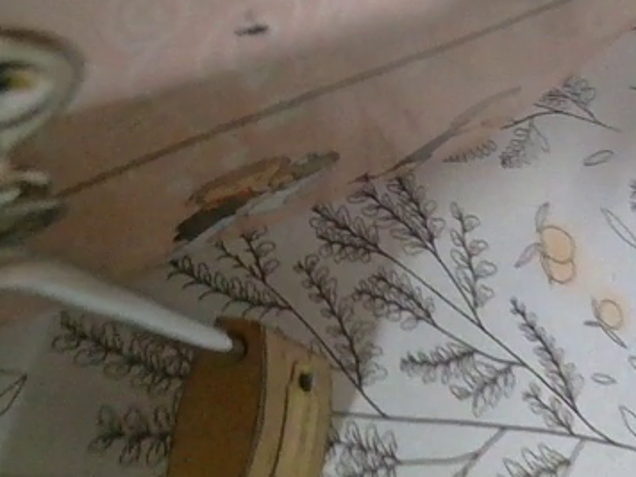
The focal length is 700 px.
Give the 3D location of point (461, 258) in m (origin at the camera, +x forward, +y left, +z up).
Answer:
(0.145, -0.030, -0.004)

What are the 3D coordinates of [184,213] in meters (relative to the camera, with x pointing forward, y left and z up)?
(0.090, 0.017, 0.003)

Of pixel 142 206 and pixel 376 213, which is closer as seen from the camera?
pixel 142 206

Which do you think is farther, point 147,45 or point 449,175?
point 449,175

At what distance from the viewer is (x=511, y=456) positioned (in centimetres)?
13.3

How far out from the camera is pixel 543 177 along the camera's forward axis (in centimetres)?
16.2

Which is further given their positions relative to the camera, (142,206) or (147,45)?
(142,206)

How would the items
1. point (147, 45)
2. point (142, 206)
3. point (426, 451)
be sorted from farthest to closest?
1. point (426, 451)
2. point (142, 206)
3. point (147, 45)

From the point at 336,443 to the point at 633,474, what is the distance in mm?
71

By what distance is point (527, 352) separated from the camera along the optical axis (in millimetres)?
143

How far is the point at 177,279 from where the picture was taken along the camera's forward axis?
0.120 metres

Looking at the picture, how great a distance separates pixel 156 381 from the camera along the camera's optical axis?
0.112 metres

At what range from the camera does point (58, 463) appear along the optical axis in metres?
0.103

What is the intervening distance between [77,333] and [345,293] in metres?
0.048

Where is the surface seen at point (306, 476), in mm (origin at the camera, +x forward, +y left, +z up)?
(104, 2, -36)

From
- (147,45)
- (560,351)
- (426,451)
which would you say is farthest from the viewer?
(560,351)

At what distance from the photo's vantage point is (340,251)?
0.134 m

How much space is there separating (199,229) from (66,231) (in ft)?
0.114

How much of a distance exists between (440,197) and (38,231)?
0.097 meters

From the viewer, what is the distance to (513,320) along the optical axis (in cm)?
14.5

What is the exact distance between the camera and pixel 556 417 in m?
0.141

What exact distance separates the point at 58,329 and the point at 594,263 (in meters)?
0.116
